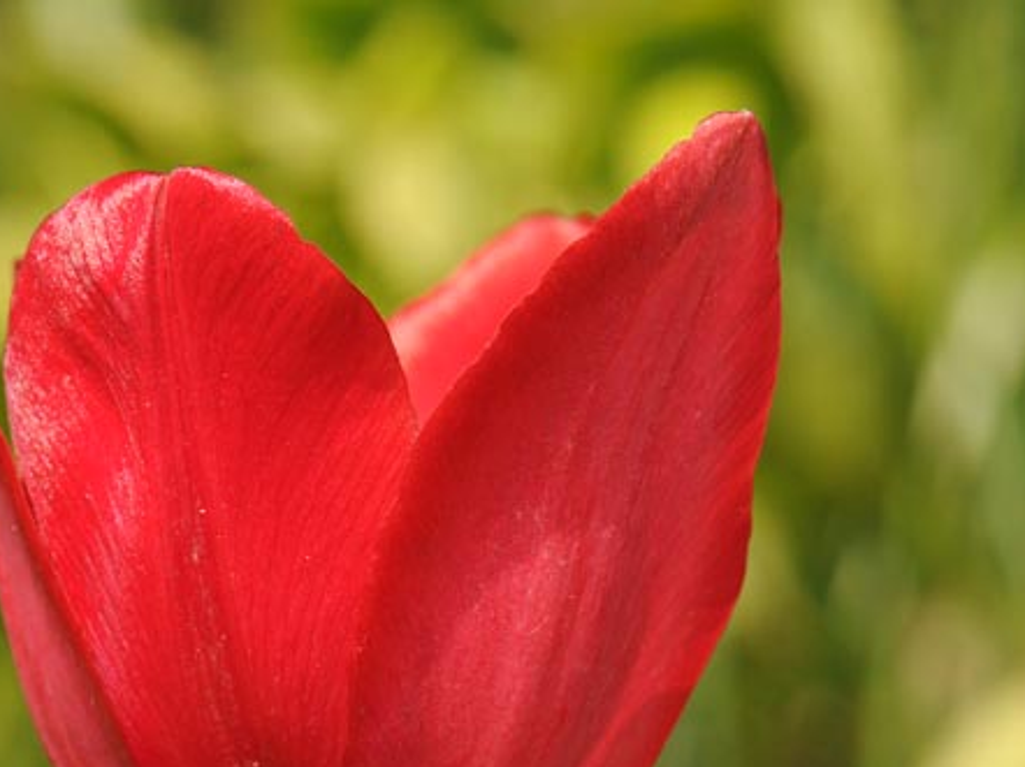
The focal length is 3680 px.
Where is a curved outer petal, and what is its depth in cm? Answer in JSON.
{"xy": [564, 566], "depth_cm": 21.1}
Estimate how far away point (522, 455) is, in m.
0.209
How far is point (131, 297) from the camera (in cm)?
21.2
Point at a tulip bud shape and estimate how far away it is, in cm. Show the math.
Location: (362, 538)
Edge pixels: (15, 649), (766, 406)
Apparent size = sqrt((766 - 15)^2 + (649 - 406)^2) = 789 px
Actual size ≈ 4.6 cm
Depth = focal length * actual size / apparent size = 3680 * 4.6 / 789 = 21.5 cm
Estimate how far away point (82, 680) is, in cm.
21.4
